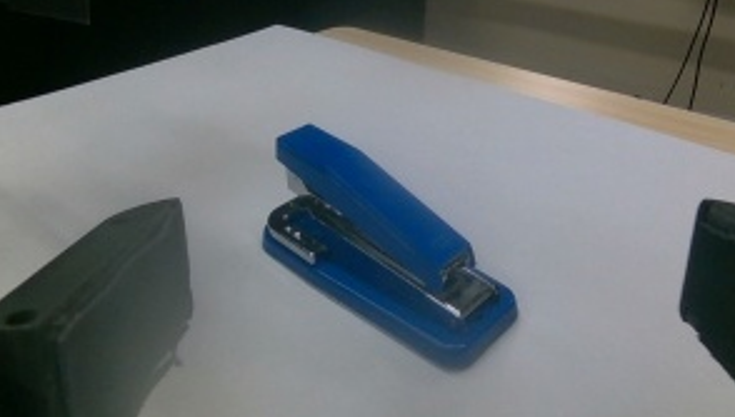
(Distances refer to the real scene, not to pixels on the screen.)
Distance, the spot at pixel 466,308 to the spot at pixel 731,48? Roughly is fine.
The distance from the spot at pixel 466,308 to the spot at pixel 731,48 is 138cm.
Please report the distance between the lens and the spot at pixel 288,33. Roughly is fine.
Looking through the camera, the spot at pixel 288,33 is about 62cm away.
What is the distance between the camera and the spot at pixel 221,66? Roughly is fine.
From the lens, the spot at pixel 221,66 is about 54cm away.
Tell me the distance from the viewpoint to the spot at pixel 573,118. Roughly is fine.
The distance from the camera to the spot at pixel 573,118 is 40cm.
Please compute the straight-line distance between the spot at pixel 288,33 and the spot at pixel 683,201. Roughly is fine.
The distance of the spot at pixel 288,33 from the spot at pixel 683,201 is about 46cm.
